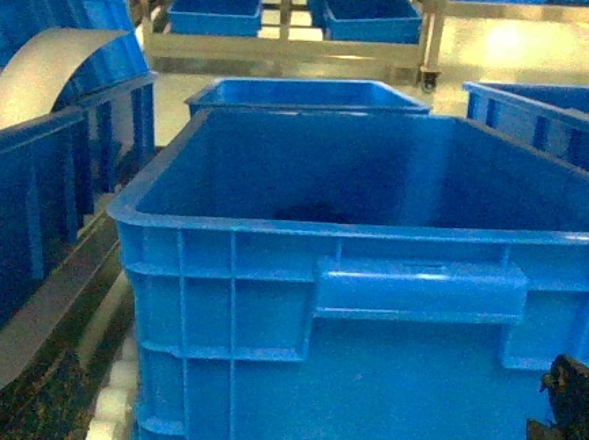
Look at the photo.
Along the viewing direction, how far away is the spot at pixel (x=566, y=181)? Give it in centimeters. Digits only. 42.0
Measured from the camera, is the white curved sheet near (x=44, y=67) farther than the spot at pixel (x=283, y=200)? No
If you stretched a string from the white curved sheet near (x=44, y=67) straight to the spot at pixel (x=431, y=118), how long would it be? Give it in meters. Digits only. 0.439
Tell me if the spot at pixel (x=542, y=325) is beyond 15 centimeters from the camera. Yes
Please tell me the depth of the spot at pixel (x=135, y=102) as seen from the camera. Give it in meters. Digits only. 0.929
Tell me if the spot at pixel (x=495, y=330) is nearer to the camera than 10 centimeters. No
